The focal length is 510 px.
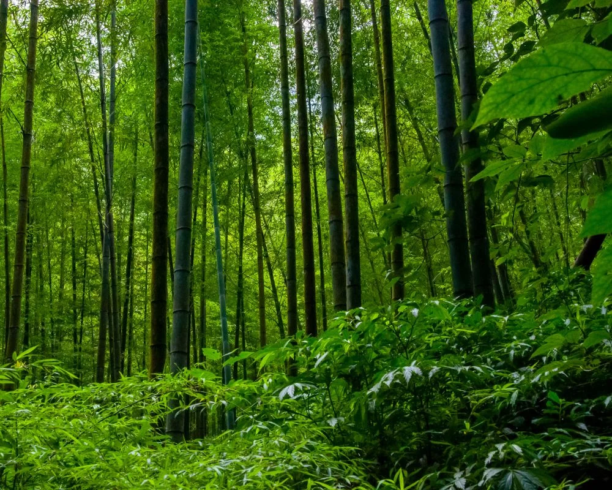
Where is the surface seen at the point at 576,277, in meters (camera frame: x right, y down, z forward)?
(0.99, 0.12, 1.86)

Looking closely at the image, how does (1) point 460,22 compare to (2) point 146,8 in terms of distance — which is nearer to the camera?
(1) point 460,22

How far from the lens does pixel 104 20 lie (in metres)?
4.33

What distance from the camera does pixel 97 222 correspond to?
9.91m

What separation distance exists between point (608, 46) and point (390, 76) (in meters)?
3.11

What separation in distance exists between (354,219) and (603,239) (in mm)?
1790

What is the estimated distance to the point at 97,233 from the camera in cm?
1093

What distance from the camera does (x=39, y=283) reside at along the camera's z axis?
10.2 m

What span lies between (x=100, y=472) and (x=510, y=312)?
1860 millimetres

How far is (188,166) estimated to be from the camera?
293 cm

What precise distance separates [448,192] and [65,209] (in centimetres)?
797

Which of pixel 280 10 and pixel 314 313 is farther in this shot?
pixel 280 10

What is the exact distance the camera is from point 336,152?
3.69m

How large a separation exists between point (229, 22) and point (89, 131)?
248cm

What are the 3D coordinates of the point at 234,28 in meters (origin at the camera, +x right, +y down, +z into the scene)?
(-0.91, -2.76, 6.50)

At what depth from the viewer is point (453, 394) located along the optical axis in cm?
150

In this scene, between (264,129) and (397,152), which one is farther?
(264,129)

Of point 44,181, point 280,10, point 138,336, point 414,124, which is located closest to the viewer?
point 280,10

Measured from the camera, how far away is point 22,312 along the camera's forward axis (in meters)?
9.59

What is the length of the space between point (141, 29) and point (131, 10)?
0.72 metres

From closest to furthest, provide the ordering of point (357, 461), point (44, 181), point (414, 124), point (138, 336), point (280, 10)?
point (357, 461)
point (280, 10)
point (414, 124)
point (44, 181)
point (138, 336)

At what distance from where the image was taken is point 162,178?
2795mm

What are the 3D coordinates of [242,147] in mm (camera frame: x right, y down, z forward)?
(-920, -1405, 7324)
